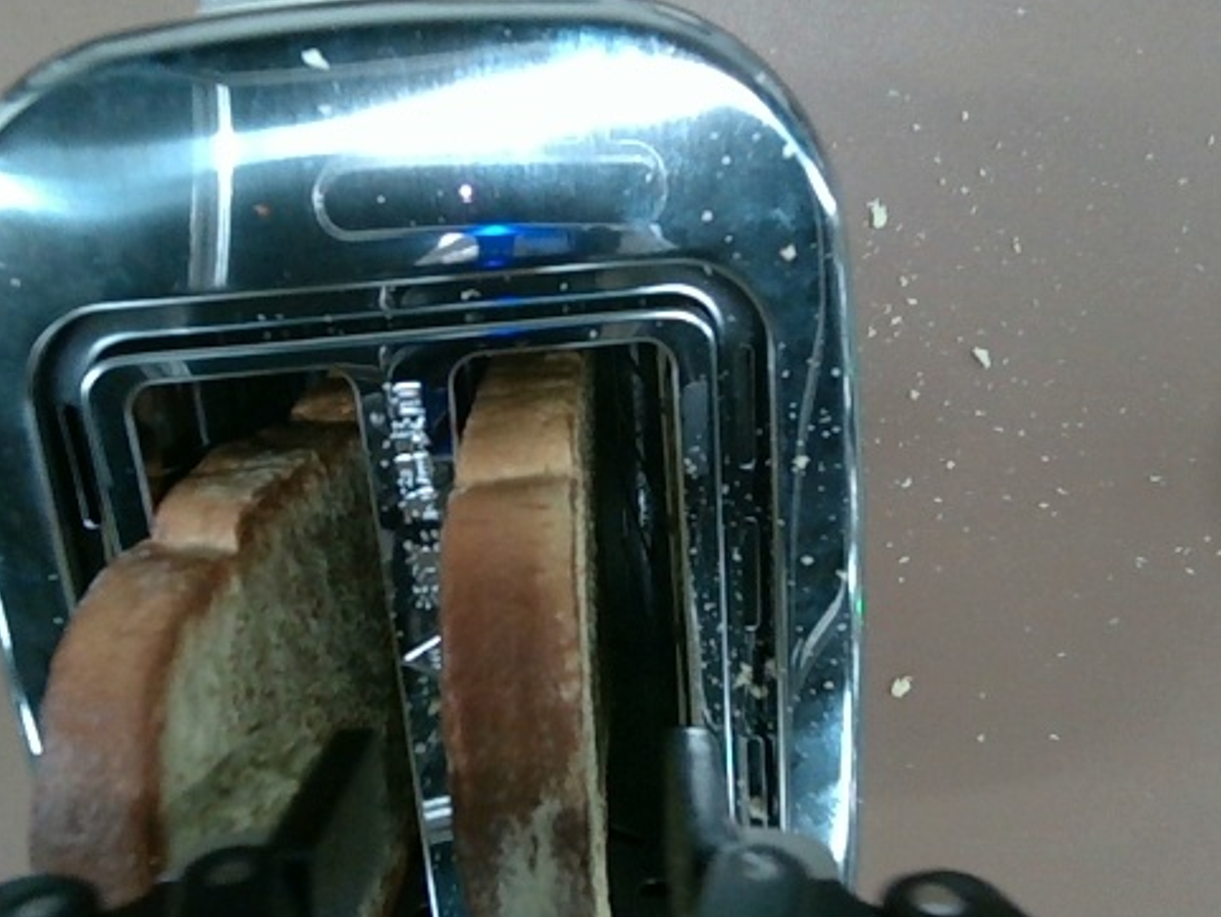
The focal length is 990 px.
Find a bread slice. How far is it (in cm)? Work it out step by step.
Location: (515, 538)
Edges: (444, 684), (594, 678)
Size in pixels = √((594 - 444)² + (684 - 678)²) = 150 px
Actual size ≈ 1.9 cm
Distance from the camera = focal length · actual size / size in pixels = 990 · 1.9 / 150 = 12.5 cm
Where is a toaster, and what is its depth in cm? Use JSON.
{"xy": [262, 196], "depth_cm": 14.5}
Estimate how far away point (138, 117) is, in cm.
14.2
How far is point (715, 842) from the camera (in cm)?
12.3
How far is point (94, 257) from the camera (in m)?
0.147
